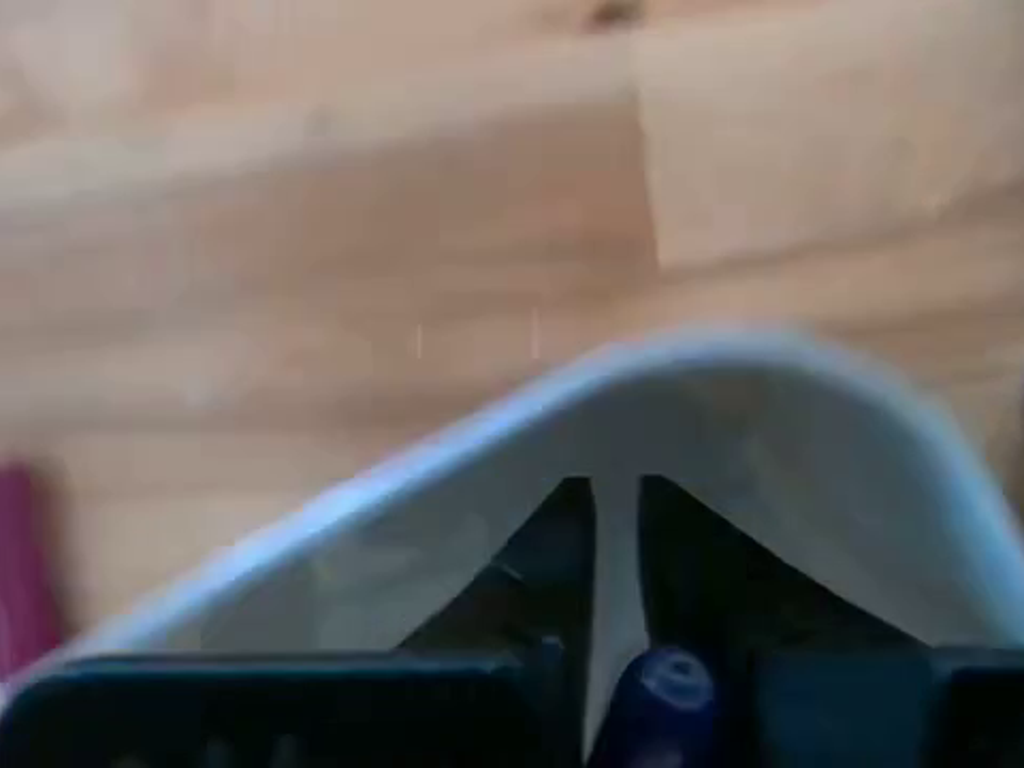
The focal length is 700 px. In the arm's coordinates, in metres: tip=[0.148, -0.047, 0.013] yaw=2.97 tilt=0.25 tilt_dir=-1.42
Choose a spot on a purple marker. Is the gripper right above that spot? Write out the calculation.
Purple marker: at (660, 688)
Going straight down, the gripper lands at: (619, 459)
Offset right in the image ≈ 0.003 m
Offset up in the image ≈ -0.005 m
Image right, in the arm's axes = (cos(yaw), sin(yaw)) = (cos(2.97), sin(2.97)) = (-0.985, 0.171)
Image up, in the arm's axes = (-sin(yaw), cos(yaw)) = (-0.171, -0.985)
Move = offset right × image right + offset up × image up = 0.003 × (-0.985, 0.171) + (-0.005) × (-0.171, -0.985) = (-0.002, 0.005) m
Goal = tip + move = (0.148, -0.047) + (-0.002, 0.005) = (0.146, -0.042) m
Length of the move = √((-0.002)² + 0.005²) = 0.005 m
Lined up (within 0.02 m)? 0.005 < 0.02, so yes
